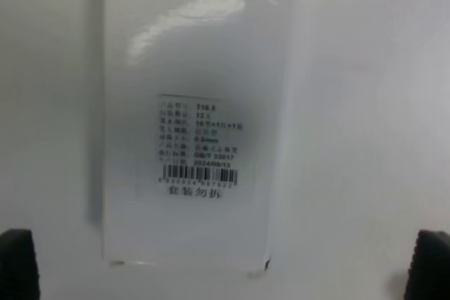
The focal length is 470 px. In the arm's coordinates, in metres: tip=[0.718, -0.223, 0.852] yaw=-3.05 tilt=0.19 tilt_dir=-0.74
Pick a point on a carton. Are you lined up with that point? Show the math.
Carton: pixel (198, 131)
Spot straight below the gripper: (246, 176)
Offset right in the picture ≈ -0.019 m
Offset up in the picture ≈ 0.019 m
Picture right, in the arm's axes = (cos(yaw), sin(yaw)) = (cos(-3.05), sin(-3.05)) = (-0.996, -0.091)
Picture up, in the arm's axes = (-sin(yaw), cos(yaw)) = (0.091, -0.996)
Move = offset right · picture right + offset up · picture up = -0.019 · (-0.996, -0.091) + 0.019 · (0.091, -0.996) = (0.021, -0.017) m
New position = tip + move = (0.718, -0.223) + (0.021, -0.017) = (0.739, -0.240) m
Distance to move = √(0.021² + (-0.017)²) = 0.027 m
Lined up (within 0.02 m)? 0.027 ≥ 0.02, so no
